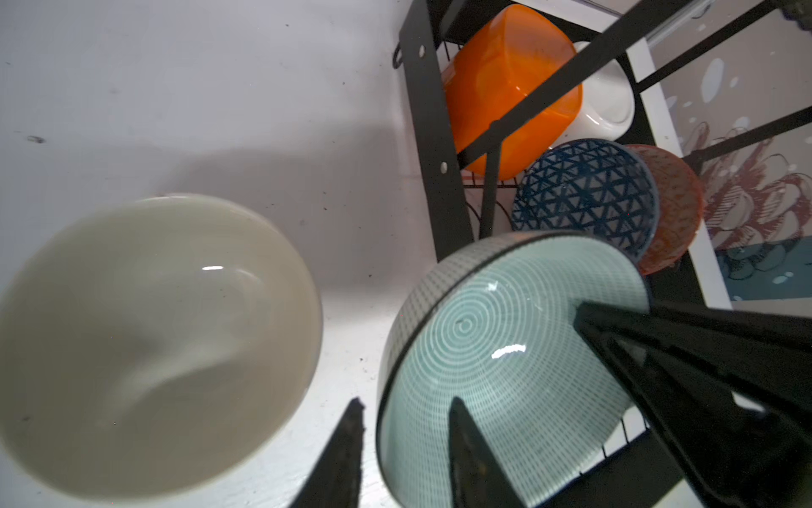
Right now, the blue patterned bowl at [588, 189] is 272 millimetres from the gripper tips.
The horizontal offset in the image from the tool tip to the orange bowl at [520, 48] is 86 millimetres to the right.
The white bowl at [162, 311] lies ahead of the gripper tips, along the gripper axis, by 67 millimetres.
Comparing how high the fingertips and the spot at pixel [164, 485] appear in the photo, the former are higher.
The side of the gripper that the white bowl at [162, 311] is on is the left.
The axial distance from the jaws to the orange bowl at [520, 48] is 179 millimetres.
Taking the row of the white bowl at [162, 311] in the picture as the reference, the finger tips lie below it.
